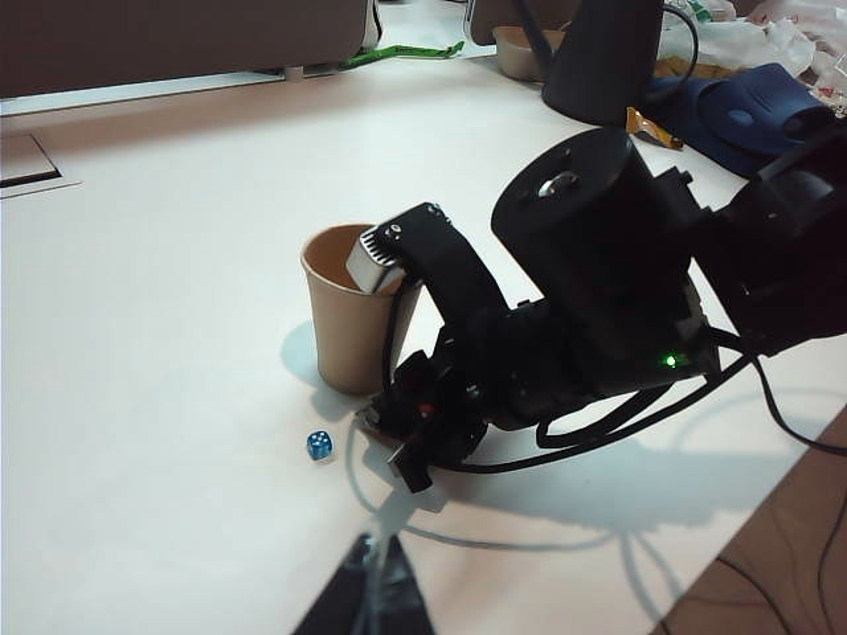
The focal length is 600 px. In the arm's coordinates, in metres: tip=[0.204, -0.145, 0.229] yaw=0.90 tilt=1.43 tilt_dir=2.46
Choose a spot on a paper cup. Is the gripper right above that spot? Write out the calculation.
Paper cup: pixel (351, 318)
Spot straight below the gripper: below the image
Error right in the image ≈ -0.029 m
Error up in the image ≈ 0.218 m
Image right, in the arm's axes = (cos(yaw), sin(yaw)) = (cos(0.90), sin(0.90)) = (0.622, 0.783)
Image up, in the arm's axes = (-sin(yaw), cos(yaw)) = (-0.783, 0.622)
Move = error right × image right + error up × image up = -0.029 × (0.622, 0.783) + 0.218 × (-0.783, 0.622) = (-0.189, 0.113) m
Target = tip + move = (0.204, -0.145) + (-0.189, 0.113) = (0.015, -0.032) m
Length of the move = √((-0.189)² + 0.113²) = 0.220 m
Lined up (within 0.02 m)? 0.220 ≥ 0.02, so no
